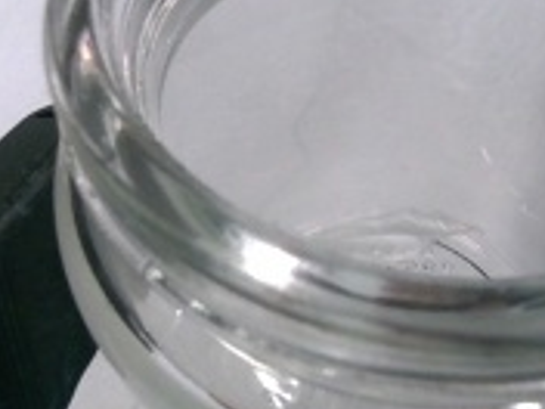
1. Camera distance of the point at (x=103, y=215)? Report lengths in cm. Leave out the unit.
8
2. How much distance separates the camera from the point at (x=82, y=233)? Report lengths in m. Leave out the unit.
0.08
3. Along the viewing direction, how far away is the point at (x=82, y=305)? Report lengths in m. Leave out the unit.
0.09
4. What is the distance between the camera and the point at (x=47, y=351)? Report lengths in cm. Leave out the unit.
8
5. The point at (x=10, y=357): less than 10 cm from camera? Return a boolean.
true
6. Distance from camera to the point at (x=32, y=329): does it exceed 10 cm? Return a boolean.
false
